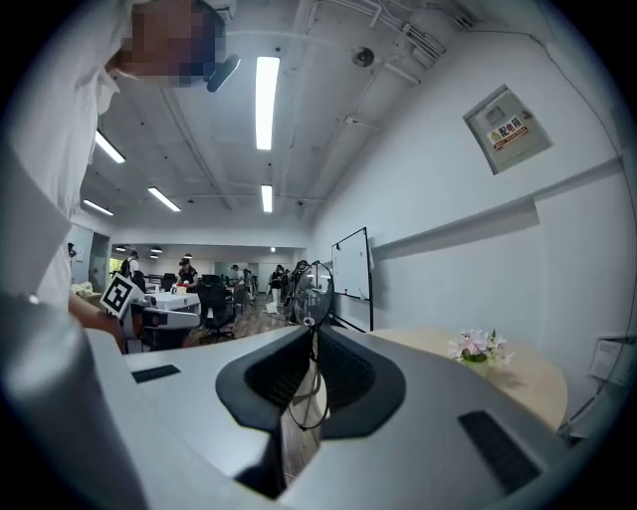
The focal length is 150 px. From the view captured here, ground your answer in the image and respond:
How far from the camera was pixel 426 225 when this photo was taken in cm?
113.8

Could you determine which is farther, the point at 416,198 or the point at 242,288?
the point at 242,288

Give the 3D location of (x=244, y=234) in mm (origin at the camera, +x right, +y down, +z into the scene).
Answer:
(-2442, -666, 4857)

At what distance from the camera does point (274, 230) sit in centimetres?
508.7

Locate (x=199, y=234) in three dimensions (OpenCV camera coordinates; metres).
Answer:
(-4.073, -0.680, 4.491)

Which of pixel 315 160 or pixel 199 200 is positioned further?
pixel 199 200

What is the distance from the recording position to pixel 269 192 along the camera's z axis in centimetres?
302.4

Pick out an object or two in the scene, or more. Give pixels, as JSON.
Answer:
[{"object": "glasses", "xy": [312, 291]}]

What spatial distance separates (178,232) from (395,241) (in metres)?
6.494

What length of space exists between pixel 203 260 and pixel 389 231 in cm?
635.8

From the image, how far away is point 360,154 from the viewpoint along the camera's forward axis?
218.9 centimetres

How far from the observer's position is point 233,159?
8.930 ft

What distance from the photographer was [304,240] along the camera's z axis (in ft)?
17.329

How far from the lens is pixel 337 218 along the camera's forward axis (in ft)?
10.246

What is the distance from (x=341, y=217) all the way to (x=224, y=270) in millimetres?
4791

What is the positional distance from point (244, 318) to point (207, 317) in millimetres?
1928

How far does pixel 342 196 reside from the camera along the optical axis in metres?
2.892

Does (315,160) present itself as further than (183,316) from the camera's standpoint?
Yes
